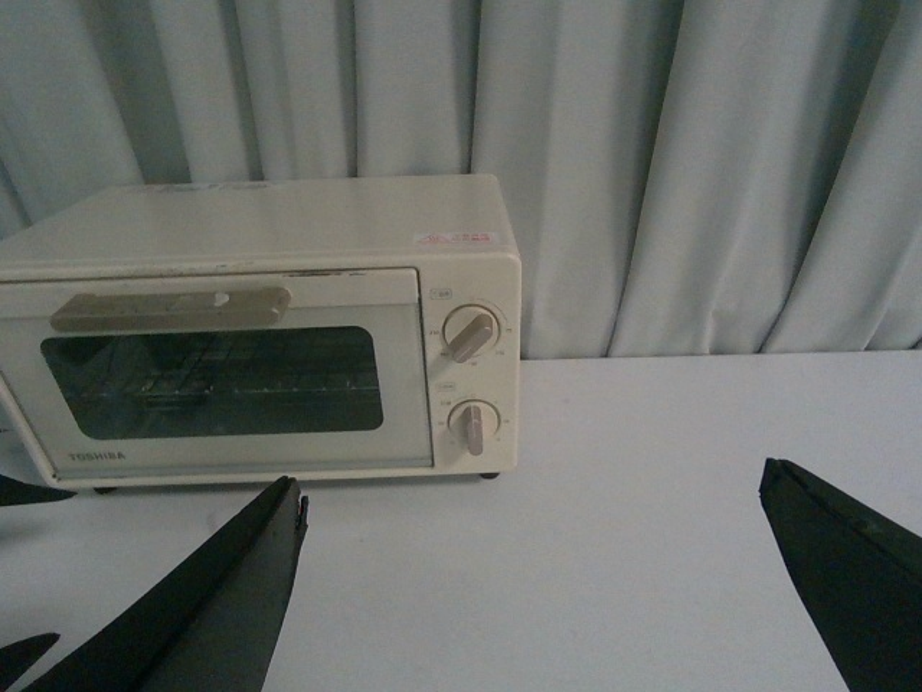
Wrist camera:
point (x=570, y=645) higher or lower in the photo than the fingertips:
lower
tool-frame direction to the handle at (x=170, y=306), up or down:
down
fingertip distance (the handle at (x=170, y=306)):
0.303 metres
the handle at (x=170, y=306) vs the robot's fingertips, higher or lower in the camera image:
higher
